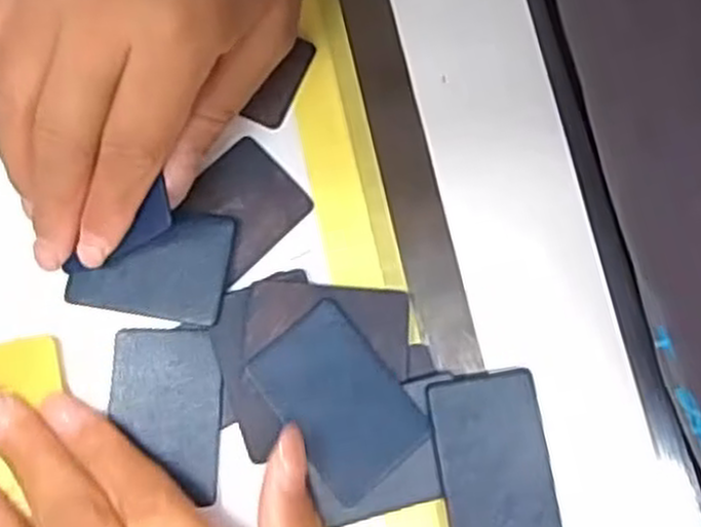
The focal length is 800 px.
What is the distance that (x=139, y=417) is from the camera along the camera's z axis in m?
0.26

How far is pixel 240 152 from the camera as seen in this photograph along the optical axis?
0.901 ft

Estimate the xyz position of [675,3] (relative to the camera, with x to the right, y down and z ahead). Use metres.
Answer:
(0.078, -0.063, 0.188)

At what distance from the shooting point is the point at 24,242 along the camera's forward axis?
26.6 cm

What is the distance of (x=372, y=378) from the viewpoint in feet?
0.86

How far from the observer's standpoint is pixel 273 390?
0.26m

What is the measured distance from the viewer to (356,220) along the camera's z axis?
273 millimetres

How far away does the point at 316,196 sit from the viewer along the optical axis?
0.27 meters

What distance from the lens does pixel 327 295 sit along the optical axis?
10.46 inches

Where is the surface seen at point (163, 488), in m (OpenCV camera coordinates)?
(-0.053, 0.061, 0.240)

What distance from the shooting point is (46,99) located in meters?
0.22
